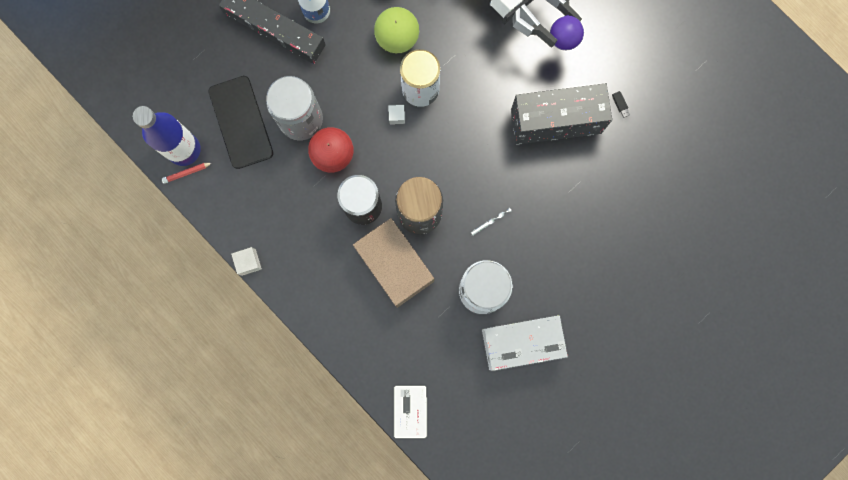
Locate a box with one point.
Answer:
(394, 262)

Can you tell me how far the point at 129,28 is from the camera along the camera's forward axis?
64.46 inches

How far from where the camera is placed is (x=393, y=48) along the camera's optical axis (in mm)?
1581

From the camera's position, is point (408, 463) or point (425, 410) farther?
point (408, 463)

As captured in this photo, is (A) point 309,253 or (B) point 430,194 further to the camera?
(A) point 309,253

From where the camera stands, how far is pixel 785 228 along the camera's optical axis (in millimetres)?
1588

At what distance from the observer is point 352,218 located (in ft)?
5.018

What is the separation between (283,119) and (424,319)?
41.1 cm

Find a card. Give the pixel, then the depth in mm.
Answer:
(409, 411), 1554 mm

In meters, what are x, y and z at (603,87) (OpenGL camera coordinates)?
(0.297, 0.252, -1.520)

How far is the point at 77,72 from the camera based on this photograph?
1628 mm

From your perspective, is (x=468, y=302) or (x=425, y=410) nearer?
(x=468, y=302)

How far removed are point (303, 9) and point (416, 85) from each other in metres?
0.259

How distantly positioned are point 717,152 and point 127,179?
140.4cm

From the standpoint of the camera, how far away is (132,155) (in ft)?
5.282

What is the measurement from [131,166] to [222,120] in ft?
2.473

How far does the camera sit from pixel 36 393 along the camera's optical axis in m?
2.201

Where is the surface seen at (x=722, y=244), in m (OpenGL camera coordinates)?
(0.515, -0.008, -1.585)

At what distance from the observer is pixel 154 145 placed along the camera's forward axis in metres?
1.463
